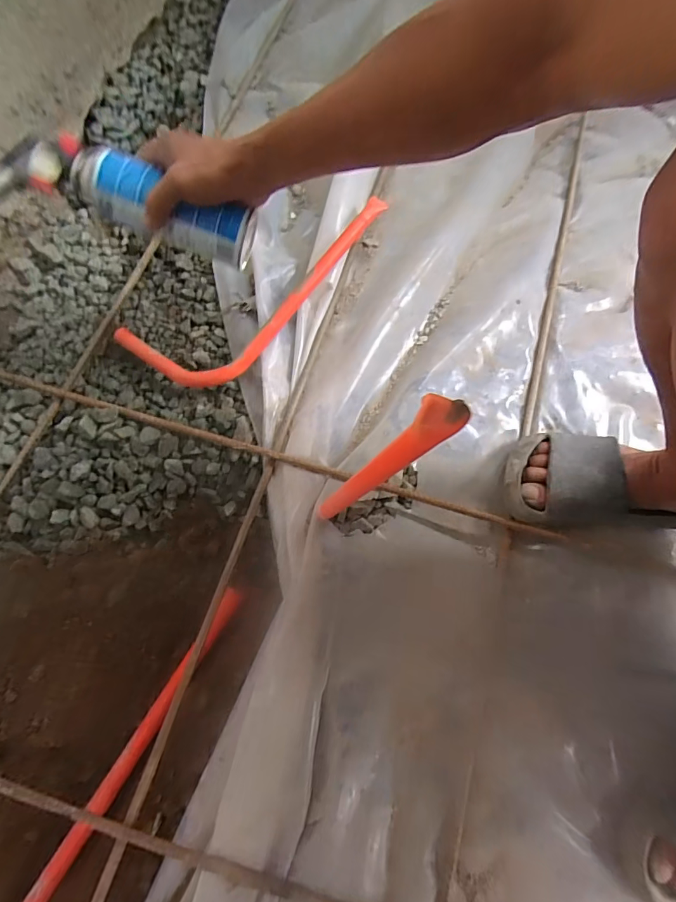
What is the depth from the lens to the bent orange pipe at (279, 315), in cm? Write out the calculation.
Edges: (120, 346), (388, 207)
True size parallel to the image plane ≈ 43.1 cm
Size in the image = √((388 - 120)² + (346 - 207)²) = 302 px
Focal length ≈ 420 px
Distance = focal length × true size / size in the image = 420 × 43.1 / 302 = 59.9 cm
